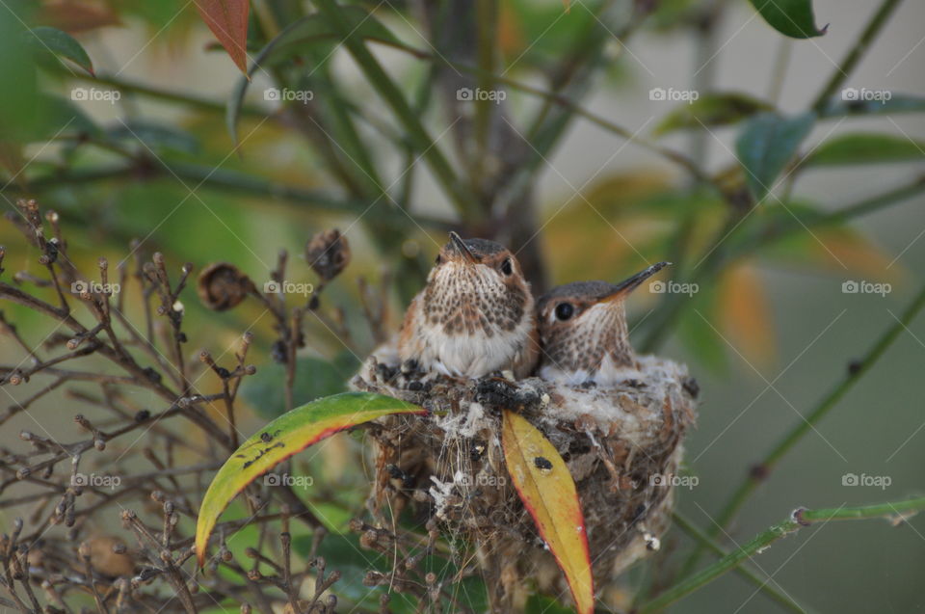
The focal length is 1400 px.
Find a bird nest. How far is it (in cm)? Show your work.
Location: (478, 478)
Edges: (377, 452), (674, 469)
Size in pixels = sqrt((674 - 377)**2 + (469 - 452)**2) = 297 px
Actual size ~ 4.0 cm
Distance = focal length * actual size / size in pixels = 1400 * 4.0 / 297 = 18.9 cm
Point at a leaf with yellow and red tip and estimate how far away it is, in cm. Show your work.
Location: (288, 444)
Edges: (199, 506), (381, 394)
Size in pixels = sqrt((381 - 199)**2 + (506 - 394)**2) = 214 px
Actual size ~ 2.3 cm
Distance = focal length * actual size / size in pixels = 1400 * 2.3 / 214 = 15.0 cm
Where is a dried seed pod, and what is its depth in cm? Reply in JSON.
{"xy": [223, 286], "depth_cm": 18.5}
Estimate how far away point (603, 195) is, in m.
0.264
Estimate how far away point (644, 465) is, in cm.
19.6
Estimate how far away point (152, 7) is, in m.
0.216
